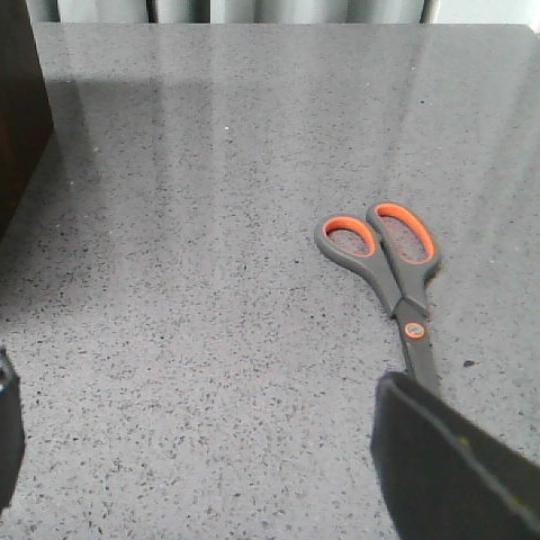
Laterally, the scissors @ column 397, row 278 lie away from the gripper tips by 13 centimetres to the right.
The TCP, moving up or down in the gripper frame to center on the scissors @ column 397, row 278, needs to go 7 centimetres down.
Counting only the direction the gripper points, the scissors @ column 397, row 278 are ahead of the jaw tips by 23 centimetres.
